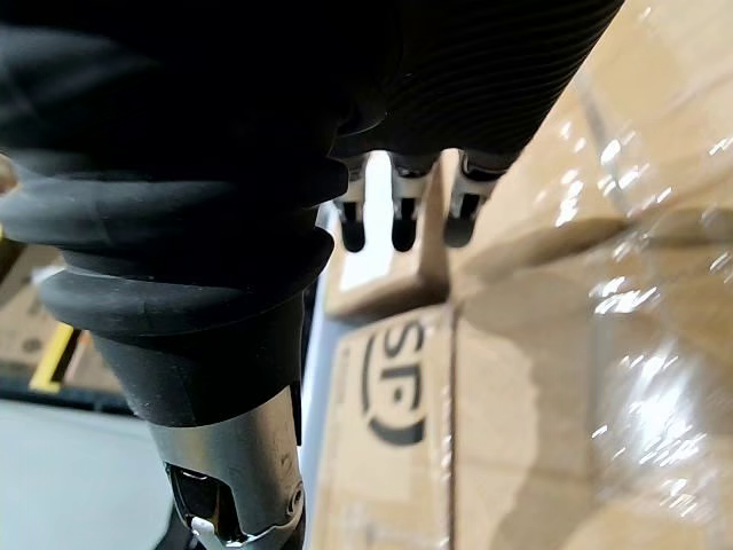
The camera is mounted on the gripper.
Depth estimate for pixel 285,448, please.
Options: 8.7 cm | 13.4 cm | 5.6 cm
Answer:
8.7 cm
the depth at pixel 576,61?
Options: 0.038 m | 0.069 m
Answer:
0.069 m
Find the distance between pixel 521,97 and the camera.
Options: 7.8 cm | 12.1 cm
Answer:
7.8 cm
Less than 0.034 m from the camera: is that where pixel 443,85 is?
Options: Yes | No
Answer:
No
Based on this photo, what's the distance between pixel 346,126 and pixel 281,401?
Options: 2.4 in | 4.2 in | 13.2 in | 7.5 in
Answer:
2.4 in
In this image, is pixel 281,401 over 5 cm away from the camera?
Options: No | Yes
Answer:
Yes
